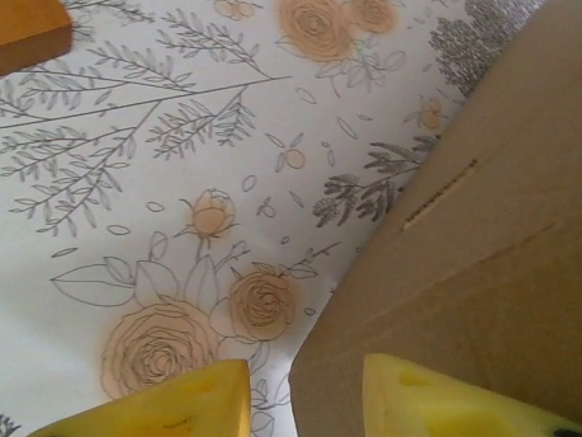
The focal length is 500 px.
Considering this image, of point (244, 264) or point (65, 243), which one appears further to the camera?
point (244, 264)

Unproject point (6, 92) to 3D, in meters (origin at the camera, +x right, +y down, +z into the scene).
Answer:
(-0.099, -0.044, 0.171)

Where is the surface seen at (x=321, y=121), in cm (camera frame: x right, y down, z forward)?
(1.4, -4.5, 22.9)

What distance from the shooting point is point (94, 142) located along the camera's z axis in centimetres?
17.9

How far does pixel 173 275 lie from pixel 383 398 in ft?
0.385

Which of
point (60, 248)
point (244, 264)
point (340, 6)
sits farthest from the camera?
point (340, 6)

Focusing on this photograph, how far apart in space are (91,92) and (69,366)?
0.098 meters

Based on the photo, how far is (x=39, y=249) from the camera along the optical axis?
0.531ft

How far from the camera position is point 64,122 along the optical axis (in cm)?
17.7

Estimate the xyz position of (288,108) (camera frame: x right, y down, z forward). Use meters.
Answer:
(-0.001, -0.050, 0.222)

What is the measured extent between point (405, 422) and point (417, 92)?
0.225 metres

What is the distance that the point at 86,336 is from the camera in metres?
0.161

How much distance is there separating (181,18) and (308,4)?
70mm

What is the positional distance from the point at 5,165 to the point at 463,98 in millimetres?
232

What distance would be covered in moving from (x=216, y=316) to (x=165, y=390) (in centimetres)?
10.3

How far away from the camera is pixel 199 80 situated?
0.206m

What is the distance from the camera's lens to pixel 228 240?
0.191 metres

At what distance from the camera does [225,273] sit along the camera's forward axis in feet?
0.613

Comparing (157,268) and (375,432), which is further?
(157,268)

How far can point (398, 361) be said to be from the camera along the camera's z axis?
0.088 m

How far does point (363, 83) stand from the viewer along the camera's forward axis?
24.7cm

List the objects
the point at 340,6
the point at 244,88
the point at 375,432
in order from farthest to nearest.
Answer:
the point at 340,6 > the point at 244,88 > the point at 375,432

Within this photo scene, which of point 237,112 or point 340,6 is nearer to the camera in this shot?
point 237,112
